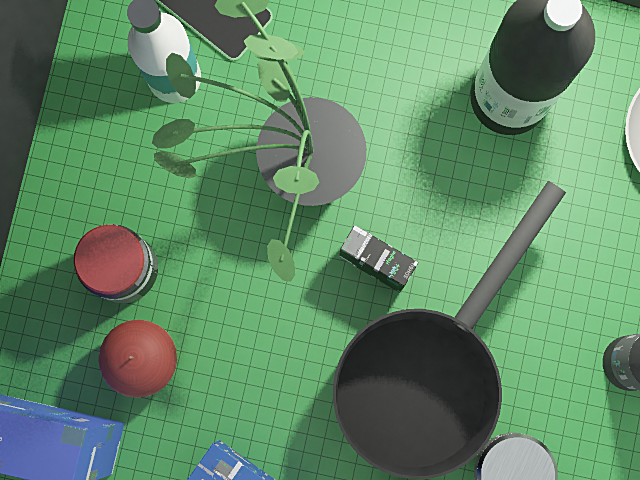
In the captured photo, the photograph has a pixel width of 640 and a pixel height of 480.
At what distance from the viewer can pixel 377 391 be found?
129.7cm

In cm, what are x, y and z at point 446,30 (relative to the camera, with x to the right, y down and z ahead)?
(14.2, -23.5, 135.0)

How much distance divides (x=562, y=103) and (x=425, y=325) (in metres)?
0.292

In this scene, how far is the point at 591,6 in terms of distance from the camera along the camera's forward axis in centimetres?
135.3

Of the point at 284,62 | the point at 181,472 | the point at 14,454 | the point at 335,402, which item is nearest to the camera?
the point at 284,62

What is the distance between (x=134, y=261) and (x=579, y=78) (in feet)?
1.748

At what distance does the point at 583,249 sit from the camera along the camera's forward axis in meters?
1.319

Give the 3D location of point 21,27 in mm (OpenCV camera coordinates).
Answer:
(-301, -214, 1213)

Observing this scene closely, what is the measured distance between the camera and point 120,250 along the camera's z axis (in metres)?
1.222

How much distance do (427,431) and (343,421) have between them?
0.298 feet

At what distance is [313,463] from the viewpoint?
1292 mm

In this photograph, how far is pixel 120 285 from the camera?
1217 mm

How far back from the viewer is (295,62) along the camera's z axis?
4.419 feet

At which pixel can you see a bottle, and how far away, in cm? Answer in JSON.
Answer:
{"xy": [157, 46], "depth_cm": 117.1}

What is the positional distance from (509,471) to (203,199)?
440 millimetres

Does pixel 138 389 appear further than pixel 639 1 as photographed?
No

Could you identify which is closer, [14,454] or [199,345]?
[14,454]

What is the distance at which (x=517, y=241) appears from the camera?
3.959 feet

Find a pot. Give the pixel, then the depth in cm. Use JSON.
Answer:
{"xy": [430, 374], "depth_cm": 129.9}
